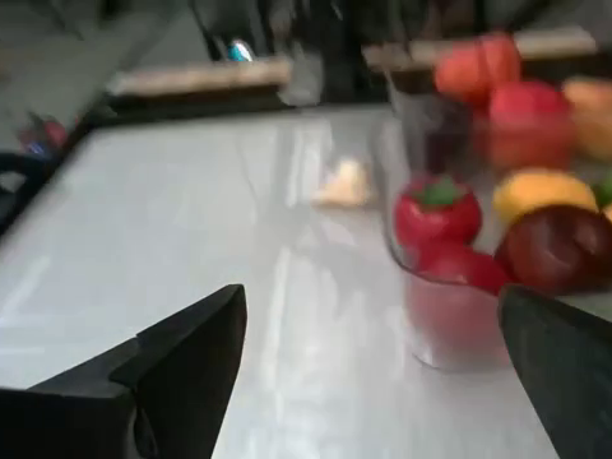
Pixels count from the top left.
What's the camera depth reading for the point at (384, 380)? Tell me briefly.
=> Around 0.276 m.
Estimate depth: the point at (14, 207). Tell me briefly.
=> About 0.487 m from the camera.
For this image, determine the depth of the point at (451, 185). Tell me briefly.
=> Close to 0.300 m.
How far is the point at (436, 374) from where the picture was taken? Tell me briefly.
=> 0.272 m from the camera.
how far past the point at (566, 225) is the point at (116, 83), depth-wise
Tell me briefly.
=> Close to 0.460 m.
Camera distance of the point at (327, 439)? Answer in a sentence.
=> I'd say 0.257 m.
